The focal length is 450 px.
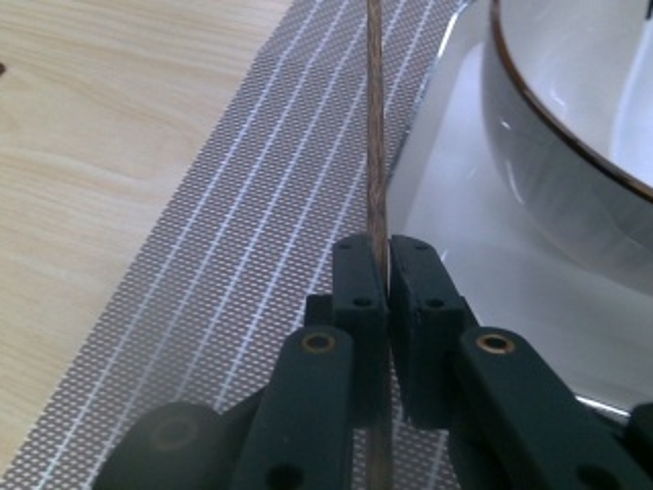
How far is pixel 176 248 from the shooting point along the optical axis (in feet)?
0.51

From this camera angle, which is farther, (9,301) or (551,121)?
(9,301)

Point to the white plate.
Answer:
(460, 205)

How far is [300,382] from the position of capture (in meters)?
0.06

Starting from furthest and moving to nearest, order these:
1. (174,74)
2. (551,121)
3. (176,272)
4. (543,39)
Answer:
(174,74)
(176,272)
(543,39)
(551,121)

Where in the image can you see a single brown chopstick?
(376,154)

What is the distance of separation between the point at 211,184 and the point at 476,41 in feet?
0.41

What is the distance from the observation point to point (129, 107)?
0.629ft

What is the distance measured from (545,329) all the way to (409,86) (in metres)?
0.11

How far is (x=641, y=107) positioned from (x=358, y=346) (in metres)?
0.11

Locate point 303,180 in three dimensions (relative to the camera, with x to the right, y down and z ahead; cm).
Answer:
(-0.9, -2.4, 16.3)

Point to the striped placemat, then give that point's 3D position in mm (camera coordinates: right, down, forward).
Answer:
[245,266], at (-27, 7, 150)

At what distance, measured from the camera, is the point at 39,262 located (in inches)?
6.36

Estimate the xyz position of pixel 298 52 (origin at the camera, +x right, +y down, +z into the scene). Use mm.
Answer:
(-12, -84, 194)

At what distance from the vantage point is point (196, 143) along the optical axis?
0.18m

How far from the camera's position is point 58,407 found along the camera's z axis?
13.6cm

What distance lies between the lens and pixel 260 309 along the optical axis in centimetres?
14.3

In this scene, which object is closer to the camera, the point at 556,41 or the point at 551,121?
the point at 551,121

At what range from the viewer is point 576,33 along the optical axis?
0.13 metres

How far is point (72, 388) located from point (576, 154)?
0.15 m
